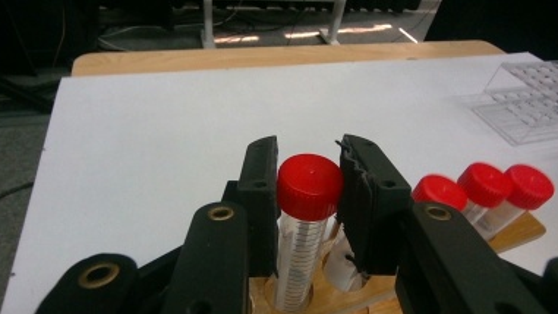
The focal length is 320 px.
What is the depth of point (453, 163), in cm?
35.6
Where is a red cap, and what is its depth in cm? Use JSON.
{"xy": [311, 181], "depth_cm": 9.3}
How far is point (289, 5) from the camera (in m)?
2.241
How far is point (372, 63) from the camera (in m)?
0.507
